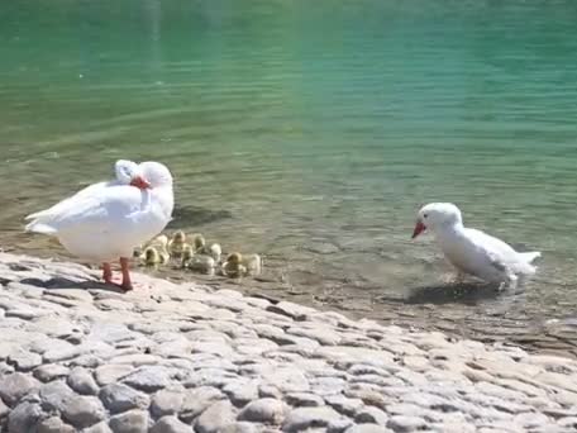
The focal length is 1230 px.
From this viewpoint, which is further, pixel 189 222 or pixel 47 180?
pixel 47 180

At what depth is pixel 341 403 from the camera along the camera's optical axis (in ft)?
25.0

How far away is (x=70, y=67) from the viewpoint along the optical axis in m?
37.1

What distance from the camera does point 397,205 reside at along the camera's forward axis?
1695 cm

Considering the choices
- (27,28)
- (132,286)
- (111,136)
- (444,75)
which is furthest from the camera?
(27,28)

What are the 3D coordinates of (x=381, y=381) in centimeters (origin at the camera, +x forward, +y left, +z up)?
(810, -62, -109)

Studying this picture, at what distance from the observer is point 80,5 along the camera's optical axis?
213 feet

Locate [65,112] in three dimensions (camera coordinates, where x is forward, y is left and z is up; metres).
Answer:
(27.62, 5.01, 2.34)

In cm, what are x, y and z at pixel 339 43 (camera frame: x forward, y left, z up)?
(4331, -181, 611)

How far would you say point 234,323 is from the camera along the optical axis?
391 inches

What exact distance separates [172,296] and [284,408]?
151 inches

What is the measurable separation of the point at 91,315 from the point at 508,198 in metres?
9.04

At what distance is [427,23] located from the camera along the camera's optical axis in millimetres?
51794

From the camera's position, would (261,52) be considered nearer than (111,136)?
No

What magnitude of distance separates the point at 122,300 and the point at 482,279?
4447 millimetres

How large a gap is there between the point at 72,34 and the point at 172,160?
29.0 m

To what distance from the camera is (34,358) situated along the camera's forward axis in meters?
8.47

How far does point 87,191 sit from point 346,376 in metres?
3.86

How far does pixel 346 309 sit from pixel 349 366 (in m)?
3.90

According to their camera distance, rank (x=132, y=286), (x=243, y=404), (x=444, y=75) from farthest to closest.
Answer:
(x=444, y=75), (x=132, y=286), (x=243, y=404)

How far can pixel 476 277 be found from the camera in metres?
13.4

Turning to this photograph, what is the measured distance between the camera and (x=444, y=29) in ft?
160
